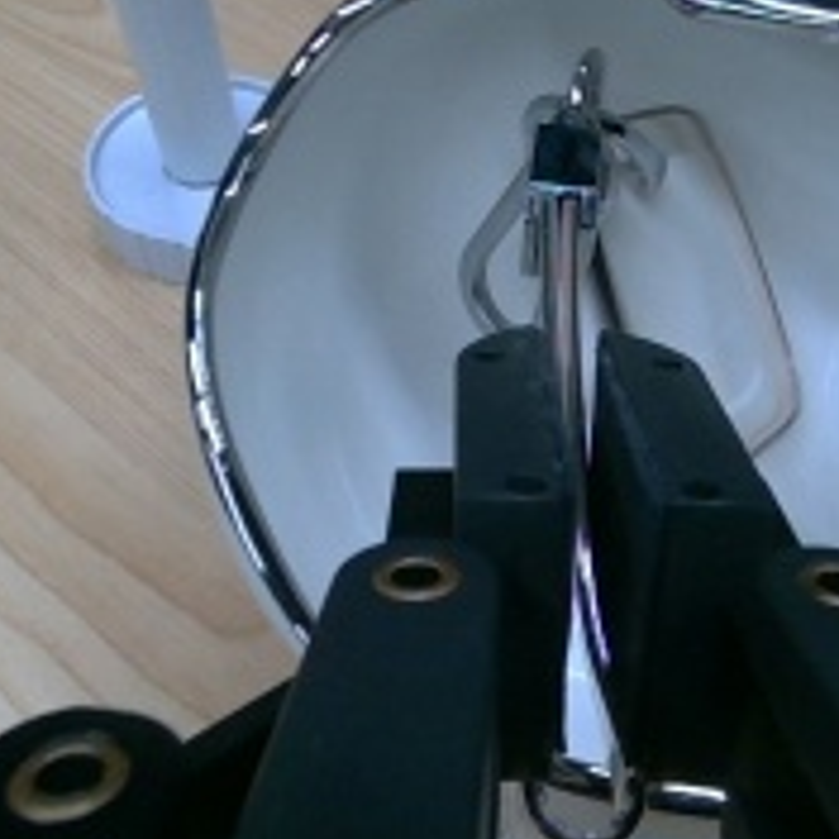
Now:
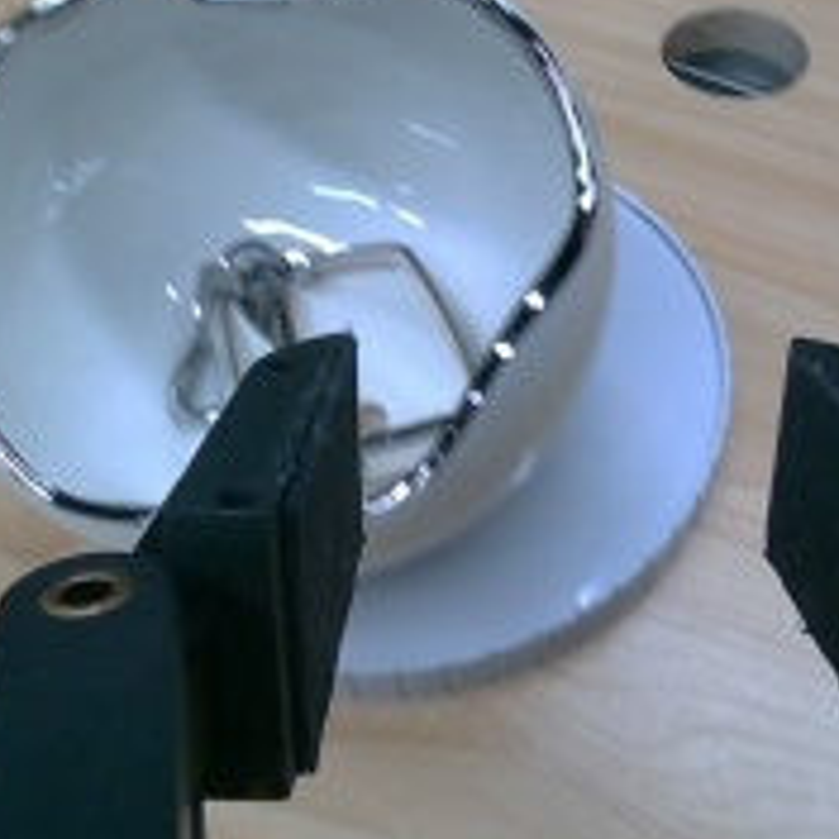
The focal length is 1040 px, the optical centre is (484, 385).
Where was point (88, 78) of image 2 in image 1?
[447, 65]
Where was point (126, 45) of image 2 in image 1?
[510, 30]
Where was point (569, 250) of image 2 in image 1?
out of view
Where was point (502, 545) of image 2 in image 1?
out of view
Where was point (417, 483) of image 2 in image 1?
out of view
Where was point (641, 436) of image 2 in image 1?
out of view
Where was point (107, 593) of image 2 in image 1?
on the gripper
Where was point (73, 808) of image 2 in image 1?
on the gripper
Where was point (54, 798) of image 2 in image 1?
on the gripper
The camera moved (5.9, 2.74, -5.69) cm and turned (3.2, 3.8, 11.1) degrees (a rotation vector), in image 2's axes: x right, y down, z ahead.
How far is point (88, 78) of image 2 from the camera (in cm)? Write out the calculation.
In image 1: (447, 65)
Lens distortion: small
Corrected for the turn = (447, 65) rotated by (-3.2, -3.8, -11.1) degrees = (324, 145)
Shift in x = 324 − 88 = 236 px
Pixels from centre = 324 − 484 = -160 px
Depth = (focal length × move right − pixels from centre × move ahead) ÷ shift = (1040 × 5.9 − (-160) × (-5.69)) ÷ 236 = (6136 − 910.4) ÷ 236 = 5225.6 ÷ 236 = 22.1 cm
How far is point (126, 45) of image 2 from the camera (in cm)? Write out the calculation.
In image 1: (510, 30)
Lens distortion: small
Corrected for the turn = (510, 30) rotated by (-3.2, -3.8, -11.1) degrees = (379, 101)
Shift in x = 379 − 126 = 253 px
Pixels from centre = 379 − 484 = -105 px
Depth = (focal length × move right − pixels from centre × move ahead) ÷ shift = (1040 × 5.9 − (-105) × (-5.69)) ÷ 253 = (6136 − 597.45) ÷ 253 = 5538.55 ÷ 253 = 21.9 cm
